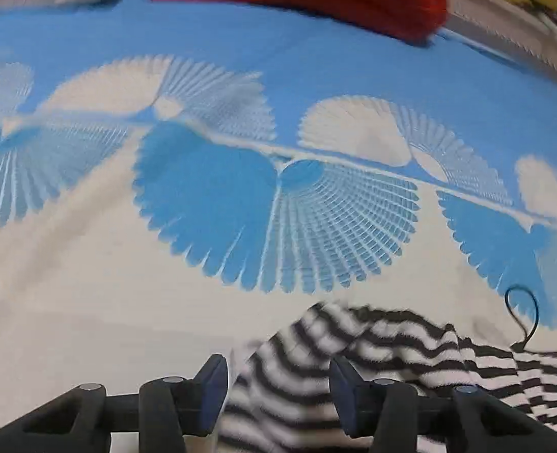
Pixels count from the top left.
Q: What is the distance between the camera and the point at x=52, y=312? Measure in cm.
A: 20 cm
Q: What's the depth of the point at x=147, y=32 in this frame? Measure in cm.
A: 47 cm
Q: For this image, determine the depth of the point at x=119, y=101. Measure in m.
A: 0.35 m
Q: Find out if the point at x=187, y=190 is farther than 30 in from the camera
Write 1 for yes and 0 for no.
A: 0
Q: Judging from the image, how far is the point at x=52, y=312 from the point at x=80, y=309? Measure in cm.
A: 2 cm
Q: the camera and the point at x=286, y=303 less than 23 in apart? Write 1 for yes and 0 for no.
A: 1
